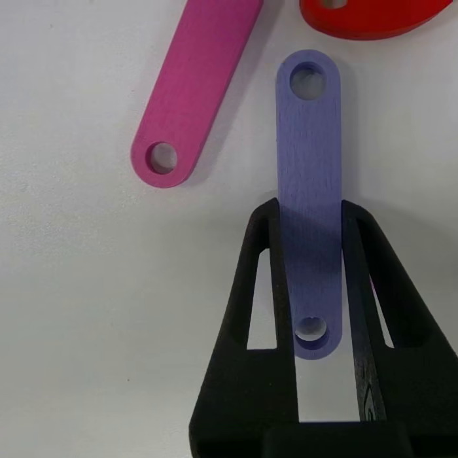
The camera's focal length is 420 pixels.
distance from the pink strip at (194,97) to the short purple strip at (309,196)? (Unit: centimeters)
roughly 4.2 centimeters
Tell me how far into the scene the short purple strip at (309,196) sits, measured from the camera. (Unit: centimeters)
About 11.3 centimeters from the camera.
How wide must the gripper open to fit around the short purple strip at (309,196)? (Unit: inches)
Around 0.6 inches, I'd say.
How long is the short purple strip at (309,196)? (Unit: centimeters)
Probably 8.6 centimeters.
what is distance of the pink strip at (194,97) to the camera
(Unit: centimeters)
11.6 centimeters.
